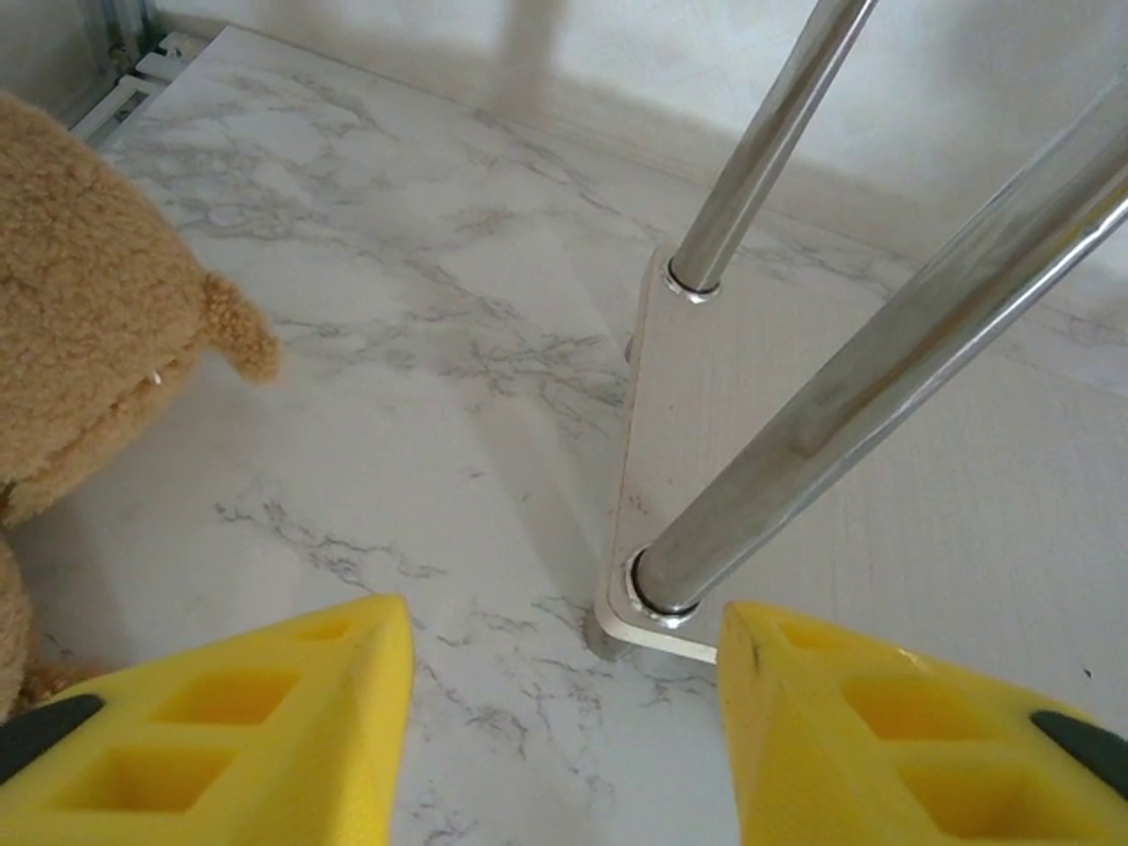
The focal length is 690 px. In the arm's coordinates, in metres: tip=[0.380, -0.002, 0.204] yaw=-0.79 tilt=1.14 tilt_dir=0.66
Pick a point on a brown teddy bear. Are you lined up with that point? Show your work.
Brown teddy bear: pixel (111, 312)
Going straight down, the gripper lands at: (426, 793)
Offset right in the image: about -0.129 m
Offset up in the image: about 0.125 m
Image right, in the arm's axes = (cos(yaw), sin(yaw)) = (cos(-0.79), sin(-0.79)) = (0.704, -0.710)
Image up, in the arm's axes = (-sin(yaw), cos(yaw)) = (0.710, 0.704)
Move = offset right * image right + offset up * image up = -0.129 * (0.704, -0.710) + 0.125 * (0.710, 0.704) = (-0.002, 0.180) m
New position = tip + move = (0.380, -0.002) + (-0.002, 0.180) = (0.378, 0.178) m
Length of the move = sqrt((-0.002)^2 + 0.180^2) = 0.180 m
Lined up (within 0.02 m)? 0.180 >= 0.02, so no
